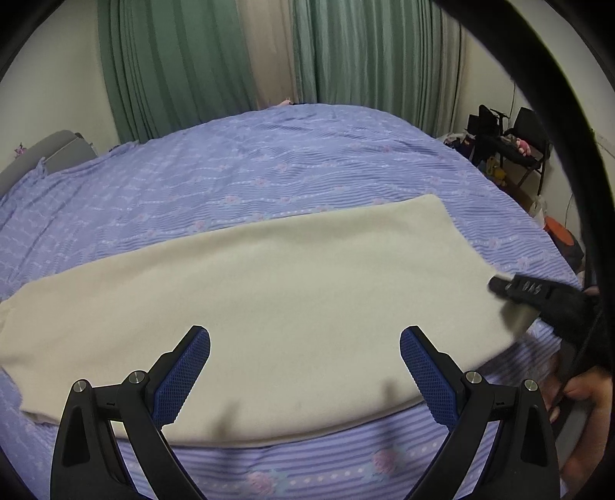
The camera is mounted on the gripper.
1. What is the distance between the surface at (454, 135) and the surface at (160, 226), measured point to point?
about 229.1 centimetres
2. The surface at (484, 281) and the surface at (458, 225): distance?
about 12.0 centimetres
3. Which is the more distant of the surface at (268, 113) and the surface at (458, 225)?
the surface at (268, 113)
4. need distance the surface at (191, 355) to the surface at (482, 253)
about 33.7 centimetres
5. Work out whether the surface at (160, 226) or the surface at (454, 135) is the more distant one.
the surface at (454, 135)
6. So how far away from us is the surface at (191, 355) in this picture?
about 8.6 centimetres
7. The surface at (482, 253) is less than 50 centimetres from camera, true?
yes
8. From where this photo was taken, how far away is the surface at (484, 281)?
about 20.2 centimetres
